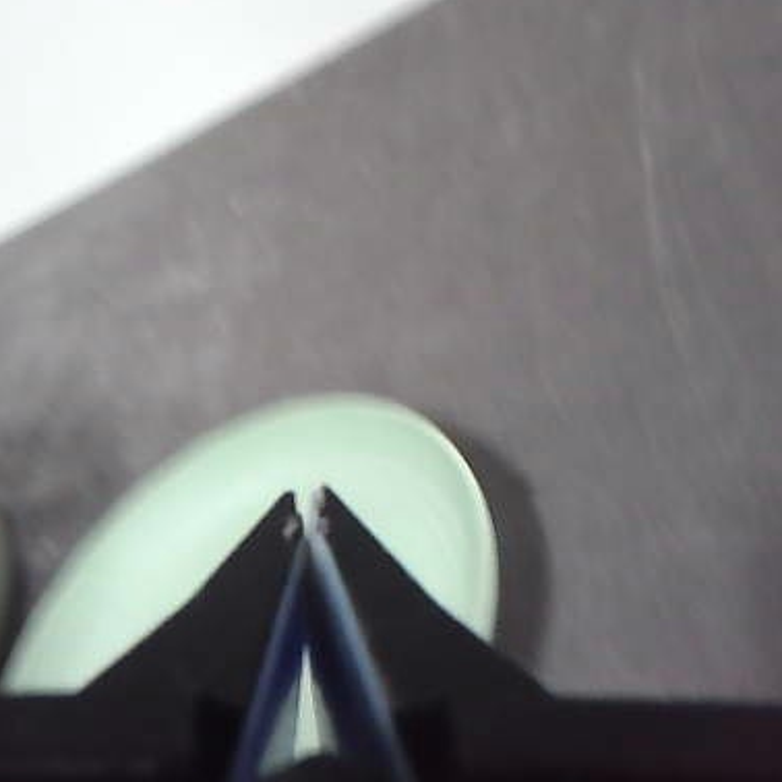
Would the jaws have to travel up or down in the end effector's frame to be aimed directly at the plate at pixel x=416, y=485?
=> You'd move down.
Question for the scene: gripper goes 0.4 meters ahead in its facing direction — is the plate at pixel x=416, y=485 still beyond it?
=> no
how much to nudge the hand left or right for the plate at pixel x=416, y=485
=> Roughly 39 millimeters to the right.
